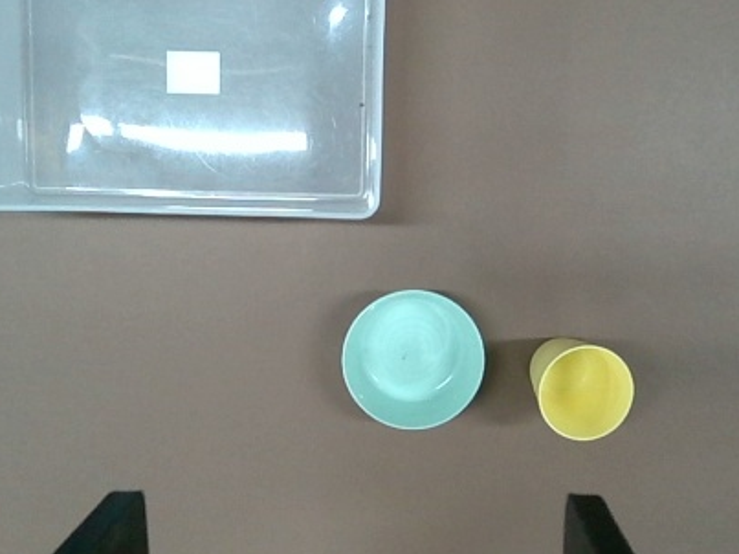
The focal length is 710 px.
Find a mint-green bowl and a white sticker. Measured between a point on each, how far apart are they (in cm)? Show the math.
Mint-green bowl: pixel (413, 353), depth ≈ 64.2 cm
White sticker: pixel (193, 72), depth ≈ 61.1 cm
Difference in the image plane ≈ 31.0 cm
Depth difference = 64.2 - 61.1 = 3.1 cm
Total distance = sqrt(difference in the image plane^2 + depth difference^2) = sqrt(31.0^2 + 3.1^2) = 31.2 cm
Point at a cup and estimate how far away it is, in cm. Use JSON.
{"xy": [584, 387], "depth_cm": 62.9}
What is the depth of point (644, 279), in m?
0.640
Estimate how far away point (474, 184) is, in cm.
62.7
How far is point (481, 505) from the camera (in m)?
0.659
